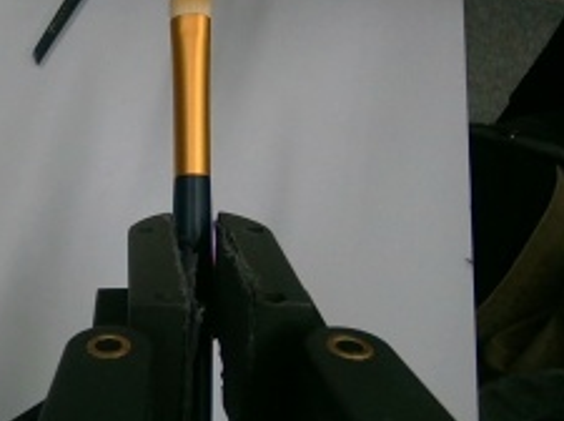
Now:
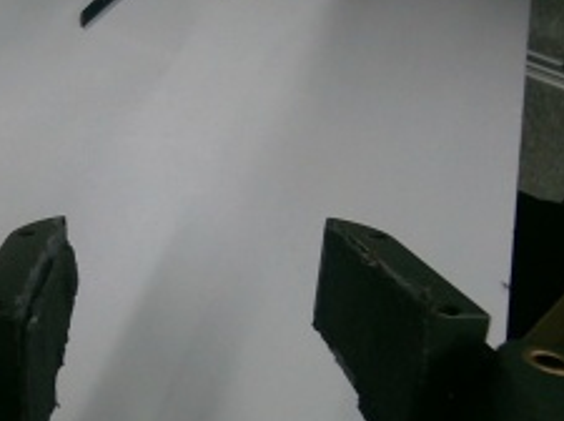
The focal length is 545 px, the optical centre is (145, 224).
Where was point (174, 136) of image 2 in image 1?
[154, 170]
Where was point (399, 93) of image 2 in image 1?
[357, 83]
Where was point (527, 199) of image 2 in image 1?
[475, 134]
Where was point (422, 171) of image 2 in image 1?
[388, 163]
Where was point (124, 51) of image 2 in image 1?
[87, 85]
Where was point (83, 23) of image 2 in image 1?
[38, 61]
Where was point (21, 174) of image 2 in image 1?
[15, 239]
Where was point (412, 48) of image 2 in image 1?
[362, 31]
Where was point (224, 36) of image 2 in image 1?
hidden
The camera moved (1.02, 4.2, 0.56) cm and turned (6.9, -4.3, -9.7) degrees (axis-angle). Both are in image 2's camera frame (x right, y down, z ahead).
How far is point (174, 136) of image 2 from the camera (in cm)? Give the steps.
Same point in image 1: (154, 170)
Lens distortion: small
Without the rotation = (154, 170) rotated by (-6.9, 4.3, 9.7) degrees = (198, 241)
Parallax in y = 241 - 136 = 105 px
Pixels from centre = 241 - 224 = 17 px
Depth = (focal length * move down - pixels from centre * move ahead) / parallax = (545 * 4.2 - 17 * 0.56) / 105 = (2289 - 9.52) / 105 = 2279.48 / 105 = 21.7 cm
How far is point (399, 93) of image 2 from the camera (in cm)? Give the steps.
Same point in image 1: (357, 83)
Lens distortion: small
Without the rotation = (357, 83) rotated by (-6.9, 4.3, 9.7) degrees = (416, 189)
Parallax in y = 189 - 93 = 96 px
Pixels from centre = 189 - 224 = -35 px
Depth = (focal length * move down - pixels from centre * move ahead) / parallax = (545 * 4.2 - (-35) * 0.56) / 96 = (2289 - (-19.6)) / 96 = 2308.6 / 96 = 24.0 cm
